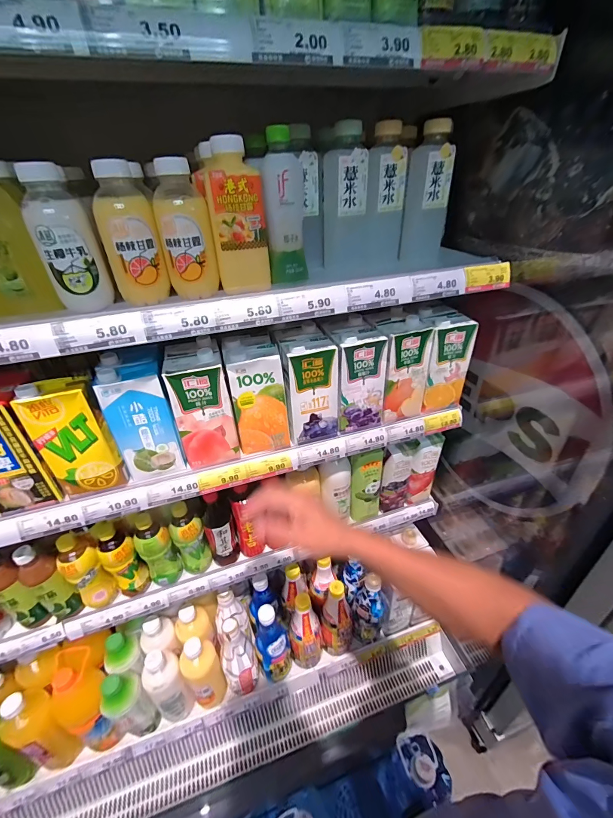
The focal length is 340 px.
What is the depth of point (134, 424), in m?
0.542
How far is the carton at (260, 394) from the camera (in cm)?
62.0
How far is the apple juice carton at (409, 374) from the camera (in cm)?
68.2
